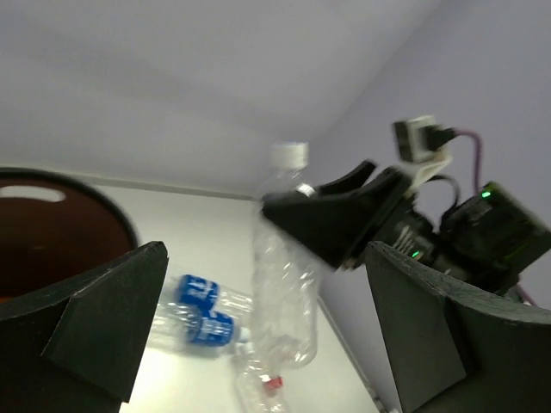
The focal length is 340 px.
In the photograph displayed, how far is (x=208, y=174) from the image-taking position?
952 mm

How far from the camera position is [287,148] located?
0.295 meters

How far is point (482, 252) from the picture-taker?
29.5 centimetres

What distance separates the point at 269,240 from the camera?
30.6cm

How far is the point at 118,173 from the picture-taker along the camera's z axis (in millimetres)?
795

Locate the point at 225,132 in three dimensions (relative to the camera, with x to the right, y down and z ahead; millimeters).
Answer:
(-135, -202, 864)

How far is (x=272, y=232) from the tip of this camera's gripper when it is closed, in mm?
152

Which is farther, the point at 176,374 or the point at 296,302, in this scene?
the point at 176,374

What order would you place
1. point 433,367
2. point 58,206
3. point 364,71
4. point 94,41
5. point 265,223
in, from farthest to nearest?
1. point 364,71
2. point 94,41
3. point 58,206
4. point 265,223
5. point 433,367

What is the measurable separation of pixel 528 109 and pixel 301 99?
513 millimetres

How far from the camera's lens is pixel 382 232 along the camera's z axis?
289mm

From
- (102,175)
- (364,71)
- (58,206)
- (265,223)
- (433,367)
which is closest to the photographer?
(433,367)

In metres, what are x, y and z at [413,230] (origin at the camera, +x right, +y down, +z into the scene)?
(0.124, 0.017, 0.306)

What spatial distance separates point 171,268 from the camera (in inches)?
28.56

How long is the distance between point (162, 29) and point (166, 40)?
0.072 feet

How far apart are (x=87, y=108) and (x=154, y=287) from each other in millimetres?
639

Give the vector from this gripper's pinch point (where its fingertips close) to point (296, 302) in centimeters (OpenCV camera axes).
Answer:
(2.3, 6.9, 16.7)

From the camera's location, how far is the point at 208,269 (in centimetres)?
79.0

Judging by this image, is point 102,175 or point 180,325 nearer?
point 180,325

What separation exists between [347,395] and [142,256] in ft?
2.672

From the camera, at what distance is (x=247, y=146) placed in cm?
94.4

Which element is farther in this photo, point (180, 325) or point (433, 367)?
point (180, 325)

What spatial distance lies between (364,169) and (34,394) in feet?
1.031

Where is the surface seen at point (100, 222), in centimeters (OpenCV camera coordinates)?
(-22.7, 1.4, 42.7)

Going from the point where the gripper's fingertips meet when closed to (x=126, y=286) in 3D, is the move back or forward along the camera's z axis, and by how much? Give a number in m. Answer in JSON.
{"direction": "back", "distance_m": 0.037}

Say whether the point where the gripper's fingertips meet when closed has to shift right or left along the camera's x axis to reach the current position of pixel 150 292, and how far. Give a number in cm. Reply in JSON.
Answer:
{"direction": "left", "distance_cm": 4.5}

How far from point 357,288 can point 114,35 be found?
81.5cm
